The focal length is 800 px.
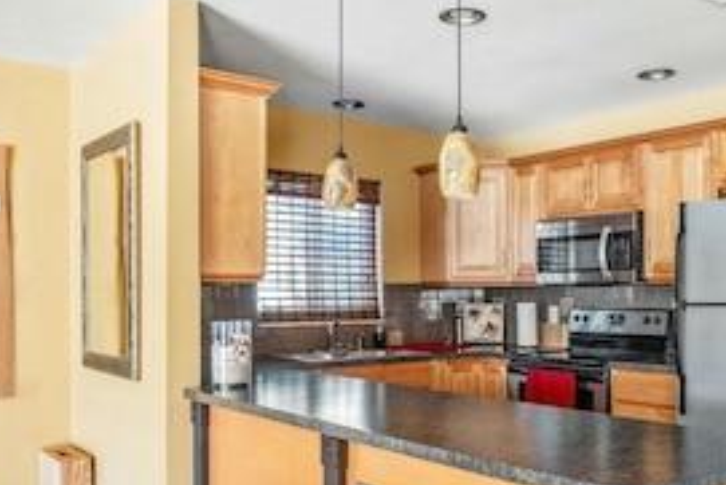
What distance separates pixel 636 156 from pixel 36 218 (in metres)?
3.24

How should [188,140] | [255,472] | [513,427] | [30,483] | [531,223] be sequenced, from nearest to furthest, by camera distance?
1. [513,427]
2. [255,472]
3. [188,140]
4. [30,483]
5. [531,223]

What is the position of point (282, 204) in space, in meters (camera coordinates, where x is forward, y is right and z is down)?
(5.19, -0.47, -0.22)

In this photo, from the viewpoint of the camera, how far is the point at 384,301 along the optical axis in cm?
559

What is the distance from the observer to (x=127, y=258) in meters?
3.59

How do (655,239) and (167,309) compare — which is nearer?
(167,309)

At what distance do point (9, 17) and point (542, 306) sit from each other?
3.53m

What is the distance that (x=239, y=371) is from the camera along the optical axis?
3297 mm

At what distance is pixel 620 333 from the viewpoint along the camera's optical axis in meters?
4.57

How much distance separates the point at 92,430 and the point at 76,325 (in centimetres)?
56

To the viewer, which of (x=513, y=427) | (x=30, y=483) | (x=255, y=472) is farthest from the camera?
(x=30, y=483)

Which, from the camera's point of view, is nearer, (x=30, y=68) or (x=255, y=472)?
(x=255, y=472)

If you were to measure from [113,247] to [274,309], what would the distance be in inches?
58.9

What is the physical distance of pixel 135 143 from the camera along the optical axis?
3543 millimetres

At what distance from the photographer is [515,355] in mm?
4997

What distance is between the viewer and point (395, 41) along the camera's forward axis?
3.80 metres

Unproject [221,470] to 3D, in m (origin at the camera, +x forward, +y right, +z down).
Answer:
(3.11, -0.53, 0.88)

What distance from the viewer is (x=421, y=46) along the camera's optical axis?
3860 millimetres

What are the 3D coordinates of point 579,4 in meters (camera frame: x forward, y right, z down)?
(3.25, 0.89, -0.96)

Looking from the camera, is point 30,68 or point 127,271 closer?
point 127,271

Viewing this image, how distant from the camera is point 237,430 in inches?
117

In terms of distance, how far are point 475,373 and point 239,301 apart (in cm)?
148

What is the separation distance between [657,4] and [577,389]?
2.17 m
